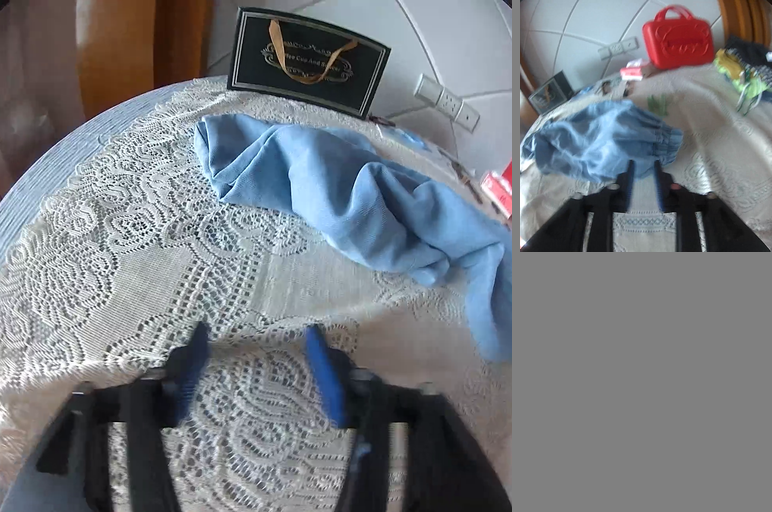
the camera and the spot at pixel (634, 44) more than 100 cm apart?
Nope
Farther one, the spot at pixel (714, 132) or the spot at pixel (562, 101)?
The spot at pixel (562, 101)
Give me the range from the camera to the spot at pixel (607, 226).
4.2 cm
